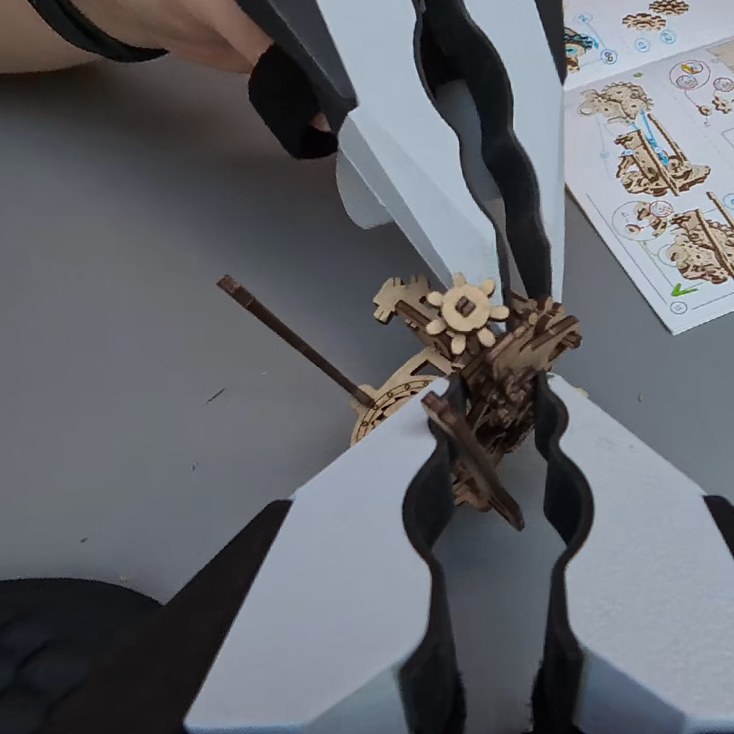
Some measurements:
Operator: Determine the distance from point column 72, row 653 to point column 672, row 517. In centimeters, please. Format: JSON
Robot: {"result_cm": 16.9}
Operator: Camera-to-point column 511, row 637 range, in centimeters? Format: JSON
Robot: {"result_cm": 16.6}
Operator: From the camera, how far is point column 672, row 517, in centimeters? Format: JSON
Robot: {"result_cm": 8.0}
Operator: Camera distance of point column 178, row 258, in centimeters? Format: JSON
Robot: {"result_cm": 29.5}
Operator: Is point column 407, row 487 or point column 610, row 111 the nearer one? Format: JSON
Robot: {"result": "point column 407, row 487"}
Operator: Point column 583, row 454 — depth, in centimeters? Format: JSON
Robot: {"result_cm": 9.8}
Operator: What's the depth of point column 72, row 653 in this frame, in centimeters? Format: JSON
Robot: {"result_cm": 18.1}
Operator: Give the 3D distance separating point column 610, row 111 and point column 511, row 637. In centimeters, please. Format: JSON
Robot: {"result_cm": 24.3}
